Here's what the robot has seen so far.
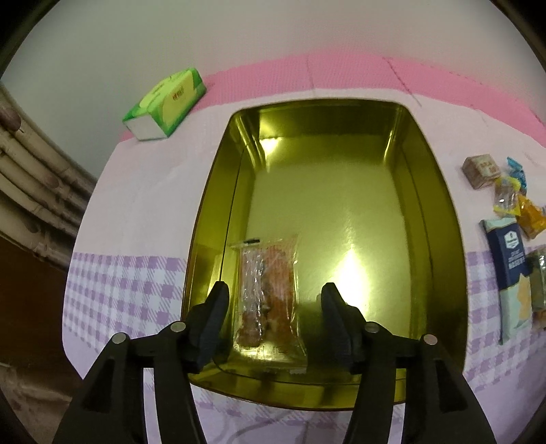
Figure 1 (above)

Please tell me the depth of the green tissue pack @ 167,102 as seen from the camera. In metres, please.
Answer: 0.254m
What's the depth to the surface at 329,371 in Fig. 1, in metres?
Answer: 0.125m
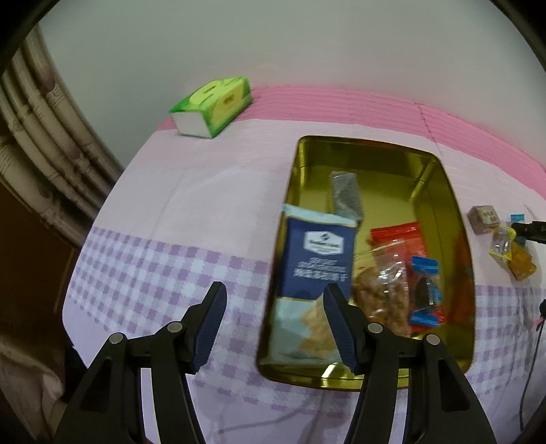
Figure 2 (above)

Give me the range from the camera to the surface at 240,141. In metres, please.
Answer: 0.306m
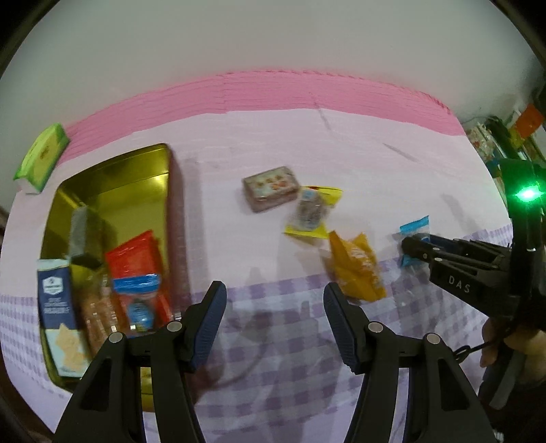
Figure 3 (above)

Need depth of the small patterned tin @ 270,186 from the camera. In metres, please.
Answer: 0.193m
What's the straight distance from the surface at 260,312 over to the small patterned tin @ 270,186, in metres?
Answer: 0.113m
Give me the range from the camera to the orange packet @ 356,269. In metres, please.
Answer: 0.157m
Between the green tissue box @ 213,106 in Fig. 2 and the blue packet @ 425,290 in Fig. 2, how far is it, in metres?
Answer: 0.369m
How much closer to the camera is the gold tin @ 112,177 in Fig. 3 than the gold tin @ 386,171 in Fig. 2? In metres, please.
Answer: 0.045m
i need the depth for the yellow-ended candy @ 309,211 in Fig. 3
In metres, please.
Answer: 0.193m
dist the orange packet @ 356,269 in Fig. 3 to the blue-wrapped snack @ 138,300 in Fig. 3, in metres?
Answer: 0.175m
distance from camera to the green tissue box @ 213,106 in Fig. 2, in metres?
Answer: 0.289m
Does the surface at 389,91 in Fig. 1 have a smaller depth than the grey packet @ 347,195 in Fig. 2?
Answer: No
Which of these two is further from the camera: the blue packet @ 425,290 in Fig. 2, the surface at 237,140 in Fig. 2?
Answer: The surface at 237,140 in Fig. 2
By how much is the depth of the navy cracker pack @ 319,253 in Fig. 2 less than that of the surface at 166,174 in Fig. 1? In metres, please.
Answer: 0.093m
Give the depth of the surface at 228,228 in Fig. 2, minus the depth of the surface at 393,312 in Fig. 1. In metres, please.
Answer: 0.096m
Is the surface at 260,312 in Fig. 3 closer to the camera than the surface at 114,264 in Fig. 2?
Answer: Yes
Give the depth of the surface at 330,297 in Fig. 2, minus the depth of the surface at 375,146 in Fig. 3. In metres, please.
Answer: -0.162m
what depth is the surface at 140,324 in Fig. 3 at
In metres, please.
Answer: 0.123m
